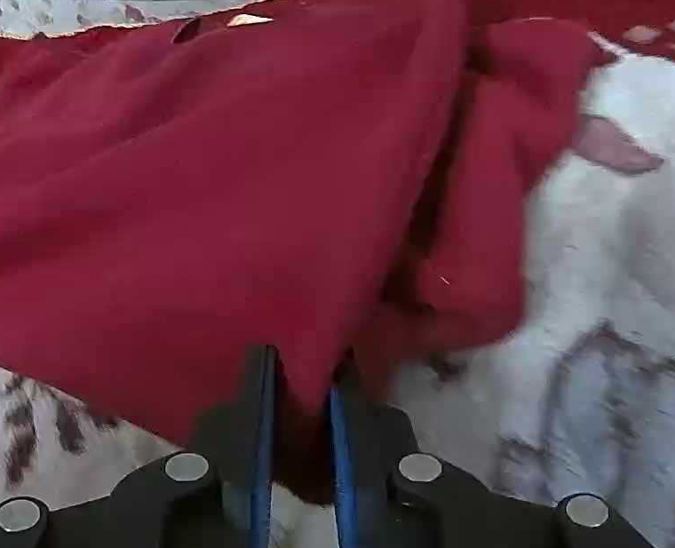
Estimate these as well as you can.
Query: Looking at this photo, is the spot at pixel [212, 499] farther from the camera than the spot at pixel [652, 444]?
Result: No.
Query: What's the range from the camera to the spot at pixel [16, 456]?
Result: 0.211 meters.
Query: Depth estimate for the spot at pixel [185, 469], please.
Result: 0.078 meters.
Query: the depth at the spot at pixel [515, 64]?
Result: 0.192 meters.
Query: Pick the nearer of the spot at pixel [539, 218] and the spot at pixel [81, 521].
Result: The spot at pixel [81, 521].
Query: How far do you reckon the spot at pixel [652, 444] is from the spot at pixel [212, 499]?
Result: 0.125 meters.
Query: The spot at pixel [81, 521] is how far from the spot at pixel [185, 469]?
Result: 0.018 meters.
